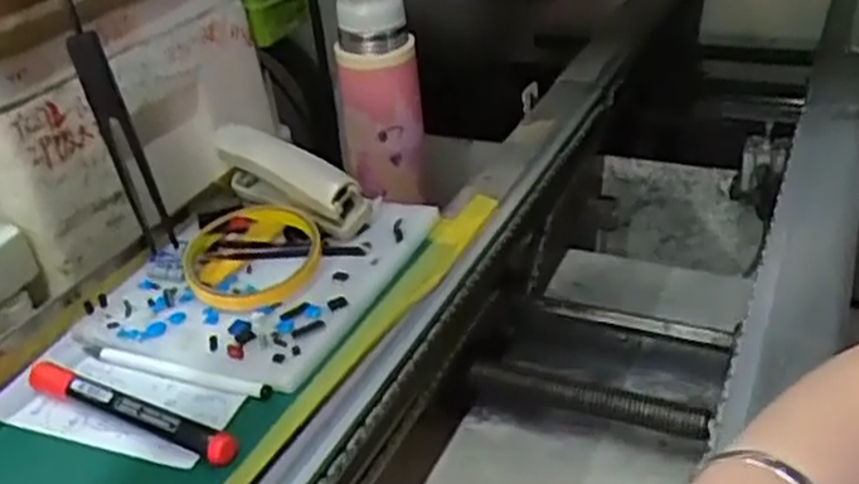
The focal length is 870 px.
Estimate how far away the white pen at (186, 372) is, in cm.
48.0
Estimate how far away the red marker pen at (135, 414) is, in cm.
44.7
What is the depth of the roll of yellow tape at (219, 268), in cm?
53.9
